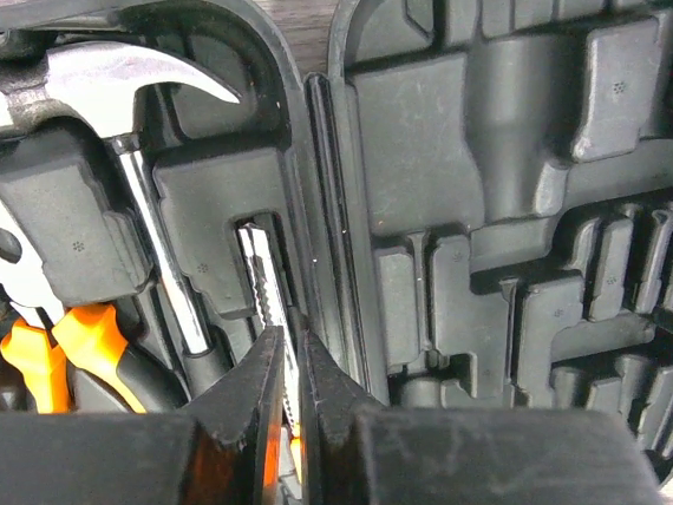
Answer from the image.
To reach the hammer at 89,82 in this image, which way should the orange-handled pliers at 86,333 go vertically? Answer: up
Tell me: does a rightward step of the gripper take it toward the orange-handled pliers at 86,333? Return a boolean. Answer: false
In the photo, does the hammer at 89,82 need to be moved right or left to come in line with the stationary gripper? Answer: right
